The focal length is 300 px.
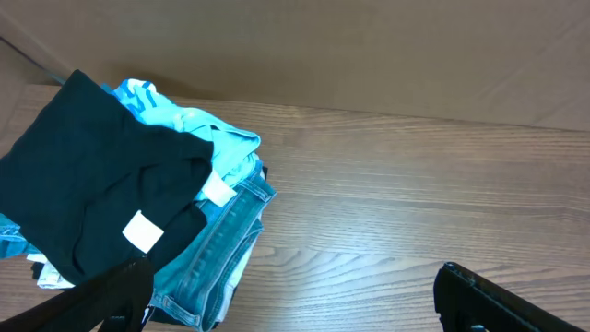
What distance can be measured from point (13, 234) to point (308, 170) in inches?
15.41

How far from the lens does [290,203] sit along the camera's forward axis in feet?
1.598

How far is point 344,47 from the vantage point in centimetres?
39.4

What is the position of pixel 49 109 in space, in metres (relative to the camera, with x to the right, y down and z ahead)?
(-0.256, -0.060, 0.308)

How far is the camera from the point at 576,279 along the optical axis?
0.468m

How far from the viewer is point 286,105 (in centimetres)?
55.0

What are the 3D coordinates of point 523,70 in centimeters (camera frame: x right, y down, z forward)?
(31.4, -13.3, 41.0)

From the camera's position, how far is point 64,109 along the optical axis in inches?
12.20

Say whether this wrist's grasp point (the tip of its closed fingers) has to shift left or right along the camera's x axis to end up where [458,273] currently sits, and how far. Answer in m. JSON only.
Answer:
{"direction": "right", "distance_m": 0.047}

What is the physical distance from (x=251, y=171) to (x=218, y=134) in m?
0.062

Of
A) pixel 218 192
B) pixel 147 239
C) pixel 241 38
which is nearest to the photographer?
pixel 147 239

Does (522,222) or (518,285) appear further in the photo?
(522,222)

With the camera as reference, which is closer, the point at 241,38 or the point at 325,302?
the point at 241,38

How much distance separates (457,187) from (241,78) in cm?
40.6

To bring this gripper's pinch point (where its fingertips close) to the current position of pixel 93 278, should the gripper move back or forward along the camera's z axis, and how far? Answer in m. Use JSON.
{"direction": "back", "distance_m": 0.022}

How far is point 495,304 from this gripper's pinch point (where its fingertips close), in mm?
54

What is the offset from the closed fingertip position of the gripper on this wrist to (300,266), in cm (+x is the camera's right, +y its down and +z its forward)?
(0.9, 11.7, 35.9)

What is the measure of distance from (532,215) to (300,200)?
1.290ft

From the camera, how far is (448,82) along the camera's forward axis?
448 mm

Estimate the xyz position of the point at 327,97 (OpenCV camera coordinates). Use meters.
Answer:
(0.055, -0.119, 0.515)

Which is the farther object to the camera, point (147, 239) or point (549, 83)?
point (549, 83)

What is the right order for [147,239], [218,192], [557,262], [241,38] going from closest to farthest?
[147,239], [218,192], [241,38], [557,262]

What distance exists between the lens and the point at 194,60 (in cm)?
44.3

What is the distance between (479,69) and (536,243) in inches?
11.88

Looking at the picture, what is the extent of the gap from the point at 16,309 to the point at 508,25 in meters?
0.731

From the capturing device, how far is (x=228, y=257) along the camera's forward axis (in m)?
0.347

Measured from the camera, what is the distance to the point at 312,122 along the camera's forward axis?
21.33 inches
